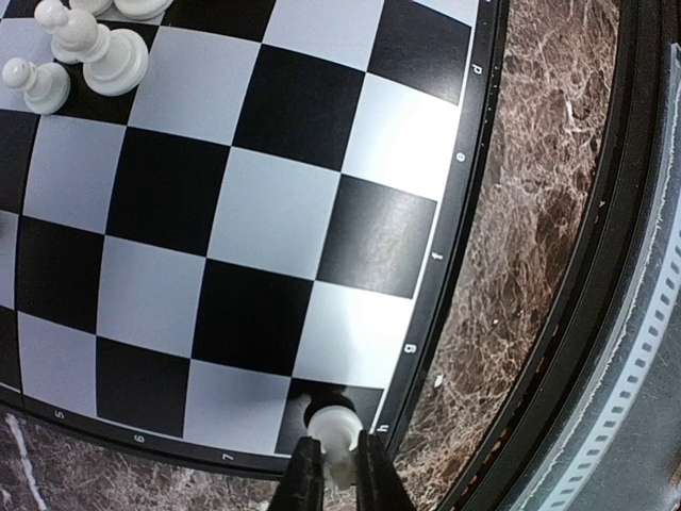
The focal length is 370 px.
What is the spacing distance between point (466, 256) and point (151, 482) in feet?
0.529

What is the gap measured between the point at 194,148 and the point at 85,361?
7.5 cm

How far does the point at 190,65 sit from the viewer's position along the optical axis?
0.088 meters

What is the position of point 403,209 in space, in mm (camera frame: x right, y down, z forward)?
(22, -14, 106)

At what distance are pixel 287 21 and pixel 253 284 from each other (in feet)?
0.254

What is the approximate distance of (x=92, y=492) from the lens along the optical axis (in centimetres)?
11.9

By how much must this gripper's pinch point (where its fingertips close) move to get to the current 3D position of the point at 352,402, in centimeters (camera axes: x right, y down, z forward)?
(0.5, -0.6, 2.2)

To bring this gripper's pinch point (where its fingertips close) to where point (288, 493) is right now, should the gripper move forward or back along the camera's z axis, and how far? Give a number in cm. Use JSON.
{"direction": "back", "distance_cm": 2.7}

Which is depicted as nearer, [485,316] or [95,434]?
[95,434]

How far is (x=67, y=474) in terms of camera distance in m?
0.115

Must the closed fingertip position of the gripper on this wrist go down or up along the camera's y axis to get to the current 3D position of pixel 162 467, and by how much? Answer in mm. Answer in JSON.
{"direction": "down", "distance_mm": 33}

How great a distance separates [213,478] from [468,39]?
192mm

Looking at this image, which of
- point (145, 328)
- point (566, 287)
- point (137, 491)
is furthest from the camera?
point (566, 287)

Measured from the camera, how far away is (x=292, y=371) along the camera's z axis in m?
0.108

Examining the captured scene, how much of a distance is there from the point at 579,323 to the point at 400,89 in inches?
5.57

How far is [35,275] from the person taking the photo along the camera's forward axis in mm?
88

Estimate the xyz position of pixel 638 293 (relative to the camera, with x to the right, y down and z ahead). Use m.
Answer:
(0.172, 0.020, 0.153)

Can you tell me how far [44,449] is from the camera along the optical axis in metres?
0.112

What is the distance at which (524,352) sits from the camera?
14.6 centimetres

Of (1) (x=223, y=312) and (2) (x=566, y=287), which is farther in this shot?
(2) (x=566, y=287)

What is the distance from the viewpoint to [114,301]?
95 millimetres

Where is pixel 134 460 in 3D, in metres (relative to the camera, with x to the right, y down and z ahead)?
(-0.082, 0.084, 0.120)

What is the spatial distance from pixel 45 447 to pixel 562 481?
0.942 ft

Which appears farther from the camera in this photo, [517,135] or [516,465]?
[516,465]

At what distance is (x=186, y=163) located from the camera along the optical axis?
0.304 feet

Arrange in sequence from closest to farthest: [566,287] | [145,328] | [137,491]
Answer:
[145,328]
[137,491]
[566,287]

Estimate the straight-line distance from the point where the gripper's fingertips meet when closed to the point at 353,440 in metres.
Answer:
0.010
